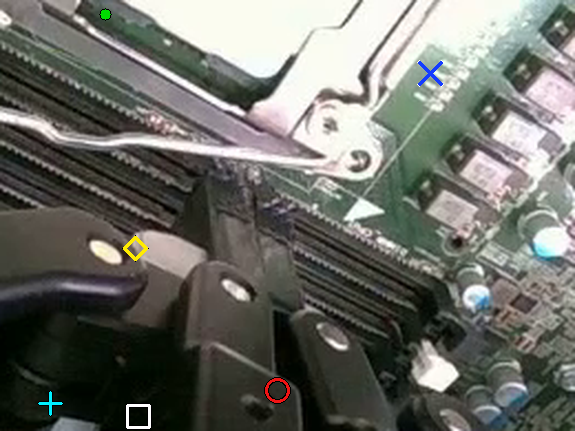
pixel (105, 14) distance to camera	17 cm
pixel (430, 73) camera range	19 cm
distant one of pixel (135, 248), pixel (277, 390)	pixel (135, 248)
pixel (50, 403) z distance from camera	10 cm
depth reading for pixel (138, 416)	11 cm
